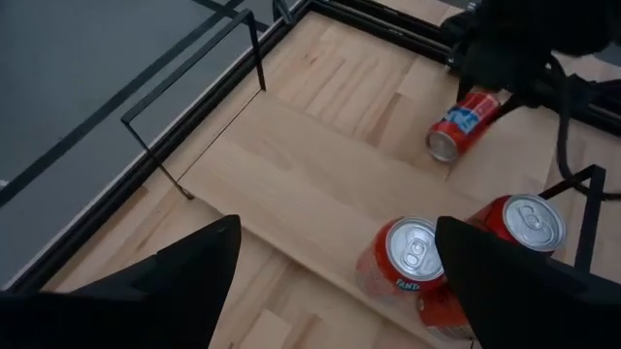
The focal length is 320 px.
Of the spot at x=48, y=16 and the spot at x=473, y=264, the lower depth value goes to the spot at x=473, y=264.
Of the spot at x=251, y=222 and the spot at x=87, y=94, the shallower in depth is the spot at x=251, y=222.
Comparing the spot at x=509, y=72 with the spot at x=91, y=43, the object at greater depth is the spot at x=91, y=43.
